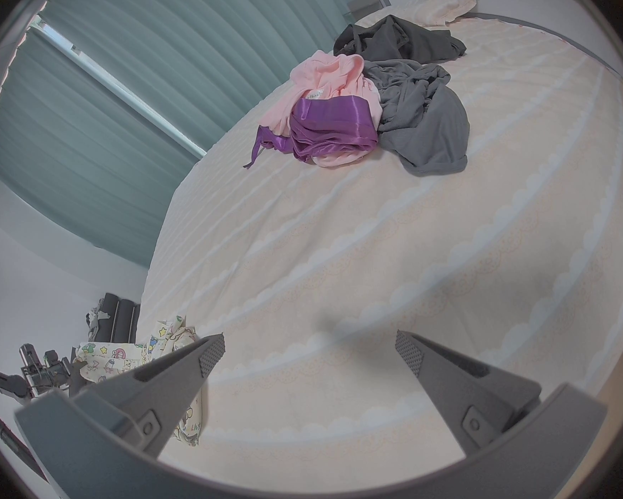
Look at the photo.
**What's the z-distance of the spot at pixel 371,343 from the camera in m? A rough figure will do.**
0.14

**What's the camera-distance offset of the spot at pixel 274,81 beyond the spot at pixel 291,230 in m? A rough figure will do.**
0.83

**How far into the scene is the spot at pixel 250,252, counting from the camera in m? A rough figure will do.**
0.27

